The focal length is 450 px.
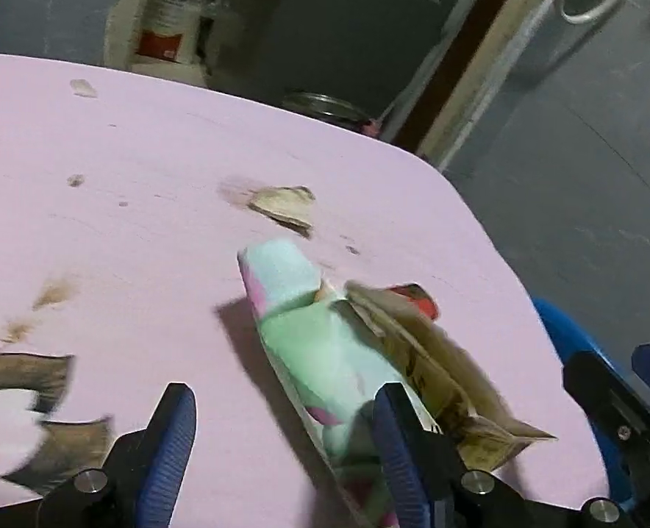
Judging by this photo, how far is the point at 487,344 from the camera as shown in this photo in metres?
0.235

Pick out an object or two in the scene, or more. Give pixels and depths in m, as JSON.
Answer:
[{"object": "brown printed wrapper", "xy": [433, 373], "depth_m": 0.132}, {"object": "pink flowered table", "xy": [102, 196], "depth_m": 0.187}]

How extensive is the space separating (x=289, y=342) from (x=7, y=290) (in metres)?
0.103

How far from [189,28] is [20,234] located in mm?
1543

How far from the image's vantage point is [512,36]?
2.657 feet

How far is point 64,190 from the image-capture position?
0.586ft

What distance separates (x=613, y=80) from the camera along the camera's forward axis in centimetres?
71.9

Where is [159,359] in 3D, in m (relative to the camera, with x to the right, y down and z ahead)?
(-0.056, 0.032, 0.144)

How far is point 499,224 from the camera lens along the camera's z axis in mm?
983

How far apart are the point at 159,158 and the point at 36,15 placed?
0.547m

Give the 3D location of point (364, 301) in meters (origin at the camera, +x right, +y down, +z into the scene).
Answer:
(0.013, 0.012, 0.143)

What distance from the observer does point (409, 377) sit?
0.134m

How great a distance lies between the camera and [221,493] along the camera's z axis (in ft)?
0.390

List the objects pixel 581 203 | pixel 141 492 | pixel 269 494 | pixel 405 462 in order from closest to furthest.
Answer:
pixel 141 492 < pixel 405 462 < pixel 269 494 < pixel 581 203

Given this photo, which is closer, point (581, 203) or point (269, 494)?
point (269, 494)

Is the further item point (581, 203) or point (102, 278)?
point (581, 203)

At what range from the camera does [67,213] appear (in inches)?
6.70

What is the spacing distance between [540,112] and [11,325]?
1027mm
